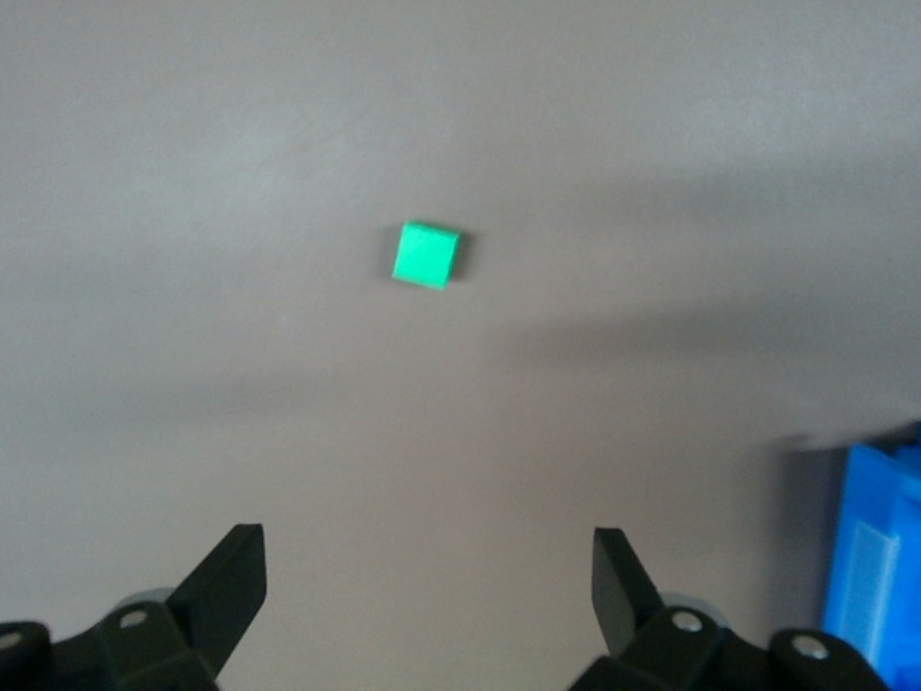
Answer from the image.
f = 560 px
[request] Project the fingertip-to-green cube near (426, 251) vector onto the approach axis: how long is it? (Unit: inches) A rough figure will do.
[reply] 9
[request] What move in the plane perpendicular to the gripper's axis makes the tool tip face the blue bin near (874, 583) head-on? (Unit: inches) A rough figure will do.
[reply] right 11 and down 4
[request] Determine if the end effector, advanced 3 inches along its pointing direction, would still be short of the blue bin near (874, 583).
[reply] yes
